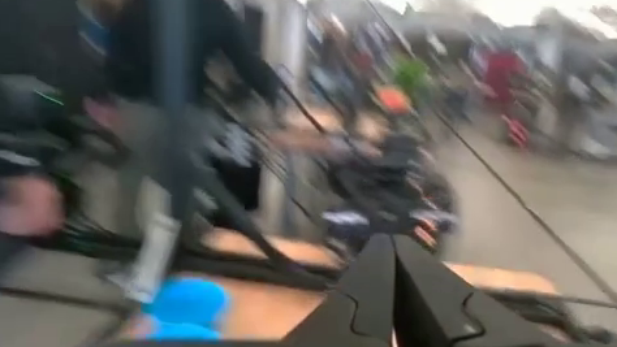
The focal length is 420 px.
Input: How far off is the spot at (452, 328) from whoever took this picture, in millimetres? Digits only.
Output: 63
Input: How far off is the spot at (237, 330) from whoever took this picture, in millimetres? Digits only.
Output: 599
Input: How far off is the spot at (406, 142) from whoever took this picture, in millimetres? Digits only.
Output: 604
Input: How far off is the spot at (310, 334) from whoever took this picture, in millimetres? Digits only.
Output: 62
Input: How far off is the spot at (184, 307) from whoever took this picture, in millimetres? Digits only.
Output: 604
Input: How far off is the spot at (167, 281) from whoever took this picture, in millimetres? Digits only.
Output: 679
